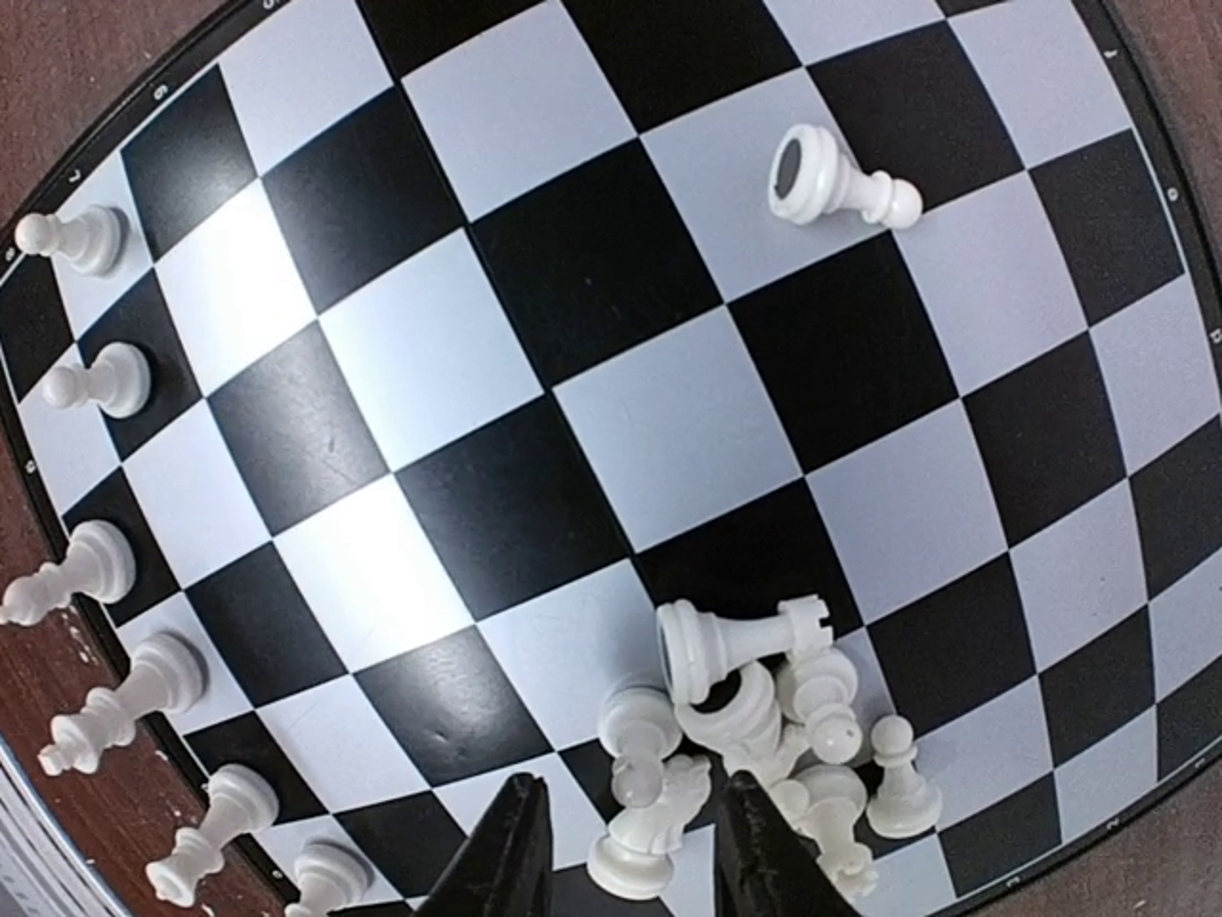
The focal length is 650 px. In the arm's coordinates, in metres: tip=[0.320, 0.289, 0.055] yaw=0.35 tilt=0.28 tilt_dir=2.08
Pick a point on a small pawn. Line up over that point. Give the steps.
Small pawn: at (100, 562)
Going straight down, the gripper lands at: (635, 741)
Offset right in the picture ≈ -0.117 m
Offset up in the picture ≈ 0.030 m
Picture right, in the arm's axes = (cos(yaw), sin(yaw)) = (cos(0.35), sin(0.35)) = (0.939, 0.343)
Picture up, in the arm's axes = (-sin(yaw), cos(yaw)) = (-0.343, 0.939)
Move = offset right · picture right + offset up · picture up = -0.117 · (0.939, 0.343) + 0.030 · (-0.343, 0.939) = (-0.120, -0.012) m
Target = tip + move = (0.320, 0.289) + (-0.120, -0.012) = (0.200, 0.277) m
Distance to move = √((-0.120)² + (-0.012)²) = 0.121 m
Lined up to begin with (within 0.02 m)? 0.121 ≥ 0.02, so no
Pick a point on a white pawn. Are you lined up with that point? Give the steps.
White pawn: at (812, 176)
Going straight down, the gripper lands at: (635, 741)
Offset right in the picture ≈ 0.028 m
Offset up in the picture ≈ 0.093 m
Picture right, in the arm's axes = (cos(yaw), sin(yaw)) = (cos(0.35), sin(0.35)) = (0.939, 0.343)
Picture up, in the arm's axes = (-sin(yaw), cos(yaw)) = (-0.343, 0.939)
Move = offset right · picture right + offset up · picture up = 0.028 · (0.939, 0.343) + 0.093 · (-0.343, 0.939) = (-0.006, 0.097) m
Target = tip + move = (0.320, 0.289) + (-0.006, 0.097) = (0.314, 0.386) m
Distance to move = √((-0.006)² + 0.097²) = 0.097 m
Lined up (within 0.02 m)? 0.097 ≥ 0.02, so no
